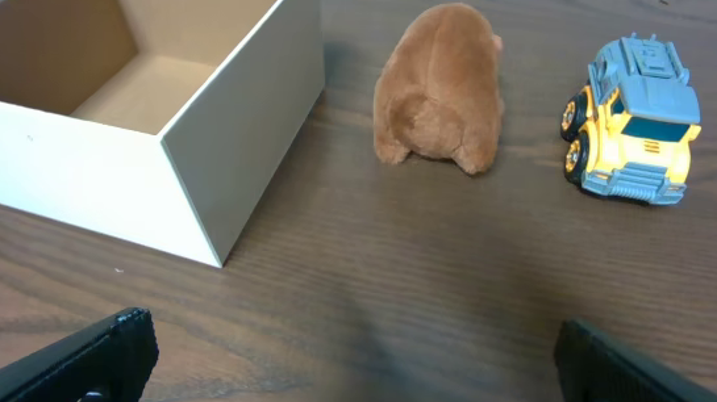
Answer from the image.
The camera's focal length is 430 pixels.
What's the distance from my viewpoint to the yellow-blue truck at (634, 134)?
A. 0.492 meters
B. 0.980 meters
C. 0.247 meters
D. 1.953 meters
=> C. 0.247 meters
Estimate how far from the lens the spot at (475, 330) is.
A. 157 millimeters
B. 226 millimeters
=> B. 226 millimeters
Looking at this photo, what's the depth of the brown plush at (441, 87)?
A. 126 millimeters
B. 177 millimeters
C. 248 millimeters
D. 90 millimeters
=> C. 248 millimeters
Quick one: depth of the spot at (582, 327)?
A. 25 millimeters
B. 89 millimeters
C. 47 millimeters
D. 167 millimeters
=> B. 89 millimeters
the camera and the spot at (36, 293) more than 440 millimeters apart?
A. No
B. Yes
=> A. No
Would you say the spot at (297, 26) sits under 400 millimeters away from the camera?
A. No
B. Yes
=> B. Yes
